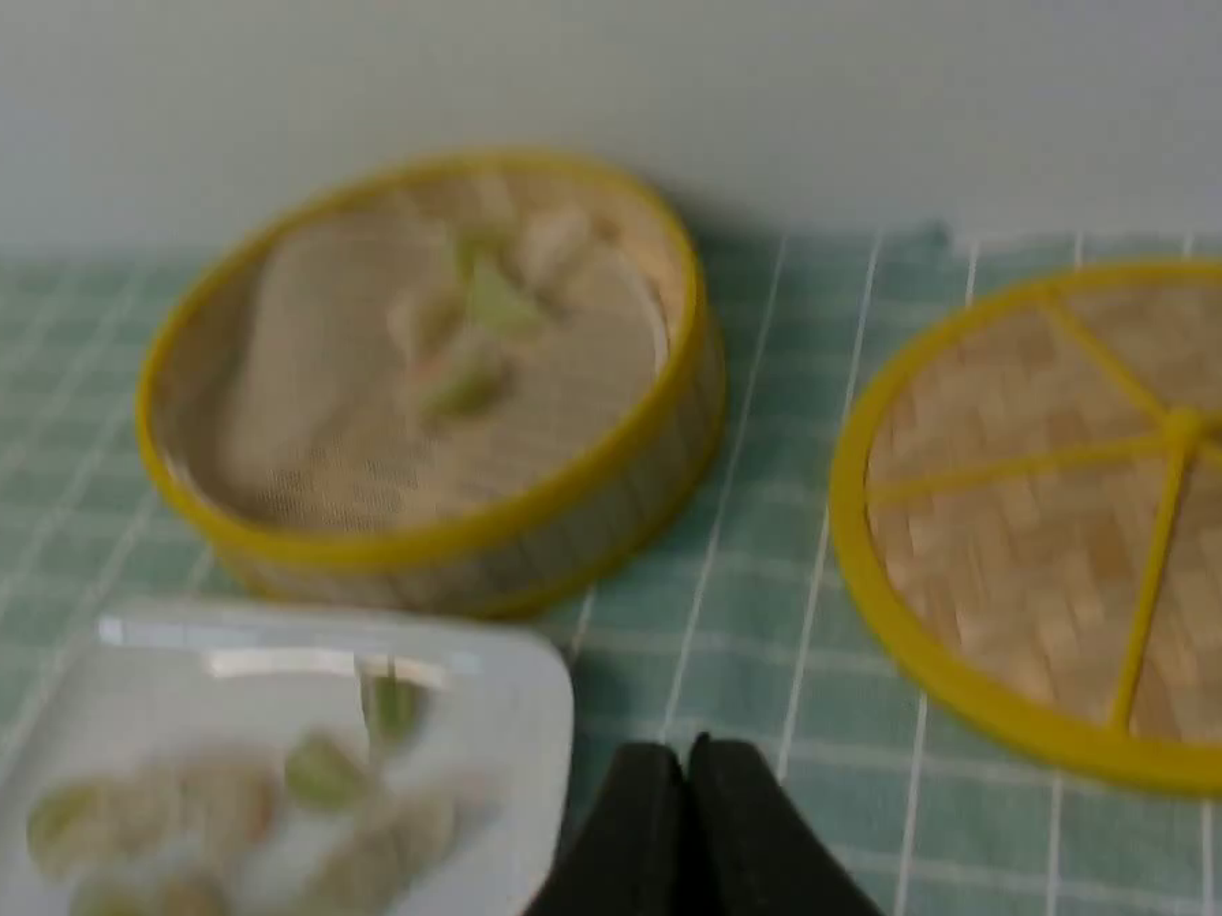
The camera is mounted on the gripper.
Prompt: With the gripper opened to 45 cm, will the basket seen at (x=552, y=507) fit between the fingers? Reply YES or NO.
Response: YES

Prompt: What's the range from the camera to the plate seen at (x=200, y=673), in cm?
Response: about 53.8 cm

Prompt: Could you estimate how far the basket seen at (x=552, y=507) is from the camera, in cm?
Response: about 47.5 cm

